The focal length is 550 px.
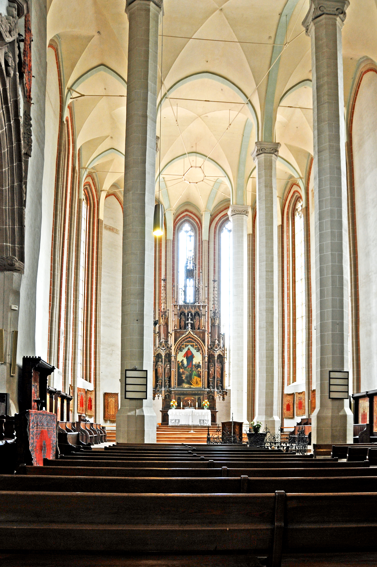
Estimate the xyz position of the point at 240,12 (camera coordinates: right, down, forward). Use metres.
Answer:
(1.65, -8.63, 17.55)

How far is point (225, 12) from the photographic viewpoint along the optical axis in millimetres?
17656

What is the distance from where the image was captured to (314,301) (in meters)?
16.8

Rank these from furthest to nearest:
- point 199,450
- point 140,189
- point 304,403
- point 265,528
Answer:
point 304,403, point 140,189, point 199,450, point 265,528

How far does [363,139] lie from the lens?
17984 millimetres

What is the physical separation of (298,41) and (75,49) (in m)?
7.19

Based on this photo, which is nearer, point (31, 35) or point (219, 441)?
point (31, 35)

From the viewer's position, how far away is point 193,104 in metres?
22.7

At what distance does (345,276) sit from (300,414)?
40.5 feet

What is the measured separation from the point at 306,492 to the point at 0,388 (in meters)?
7.77

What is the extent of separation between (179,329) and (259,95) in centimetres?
1372

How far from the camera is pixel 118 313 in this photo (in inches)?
1116

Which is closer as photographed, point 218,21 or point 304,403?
point 218,21

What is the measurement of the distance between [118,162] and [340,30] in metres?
14.4

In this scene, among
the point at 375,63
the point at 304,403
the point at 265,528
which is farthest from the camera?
the point at 304,403

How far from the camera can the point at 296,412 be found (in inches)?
942

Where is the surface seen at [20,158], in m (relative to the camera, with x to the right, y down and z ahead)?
(-3.19, -2.38, 10.50)

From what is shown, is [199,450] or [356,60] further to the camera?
[356,60]

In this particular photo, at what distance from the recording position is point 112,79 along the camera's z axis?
19.8 meters

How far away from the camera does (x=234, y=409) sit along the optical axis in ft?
73.6

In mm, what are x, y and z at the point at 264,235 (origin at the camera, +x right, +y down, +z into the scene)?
(2566, -1612, 18594)

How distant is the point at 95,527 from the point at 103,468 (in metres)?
1.46

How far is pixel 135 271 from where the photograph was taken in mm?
13391
